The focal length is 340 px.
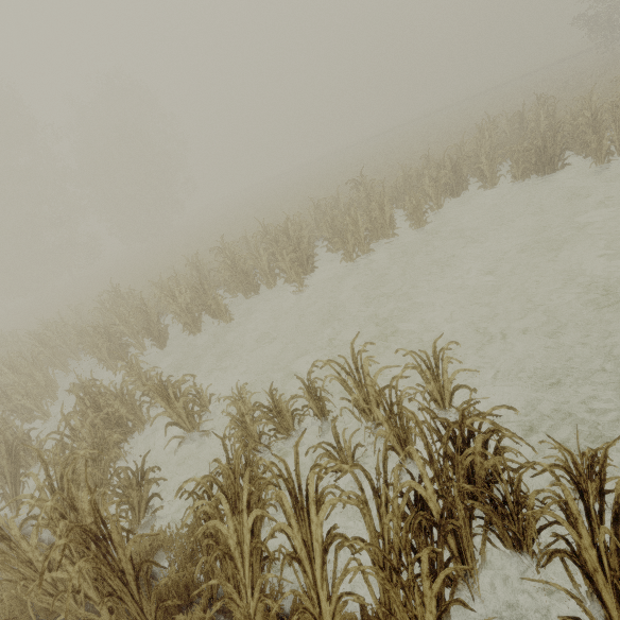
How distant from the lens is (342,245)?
10675mm

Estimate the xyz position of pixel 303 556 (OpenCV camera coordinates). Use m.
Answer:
(-0.06, 2.16, 2.91)

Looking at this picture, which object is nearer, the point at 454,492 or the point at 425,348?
the point at 454,492

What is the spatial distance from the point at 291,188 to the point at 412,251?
2270 cm

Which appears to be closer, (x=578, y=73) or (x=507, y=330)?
(x=507, y=330)

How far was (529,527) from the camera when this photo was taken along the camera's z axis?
2673mm

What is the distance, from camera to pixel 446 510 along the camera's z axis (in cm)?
307

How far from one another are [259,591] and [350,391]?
2.46 metres

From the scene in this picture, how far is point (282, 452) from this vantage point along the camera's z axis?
5.87m

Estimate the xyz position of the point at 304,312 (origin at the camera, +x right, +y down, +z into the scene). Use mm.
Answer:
(-191, 90, 10133)

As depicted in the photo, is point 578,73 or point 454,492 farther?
point 578,73

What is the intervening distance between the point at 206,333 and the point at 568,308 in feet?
30.9

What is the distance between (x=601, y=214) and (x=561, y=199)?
186cm

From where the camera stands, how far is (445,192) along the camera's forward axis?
507 inches

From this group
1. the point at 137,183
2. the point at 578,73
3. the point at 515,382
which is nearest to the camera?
the point at 515,382

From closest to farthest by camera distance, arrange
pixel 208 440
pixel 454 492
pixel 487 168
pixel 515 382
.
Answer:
pixel 454 492
pixel 515 382
pixel 208 440
pixel 487 168

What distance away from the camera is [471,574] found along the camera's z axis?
9.84 feet

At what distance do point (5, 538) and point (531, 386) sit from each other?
22.3 ft

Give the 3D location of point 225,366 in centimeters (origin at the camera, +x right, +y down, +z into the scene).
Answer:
(-228, 153, 901)

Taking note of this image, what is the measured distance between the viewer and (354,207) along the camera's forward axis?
37.9ft

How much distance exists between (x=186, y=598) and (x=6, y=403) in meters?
9.02
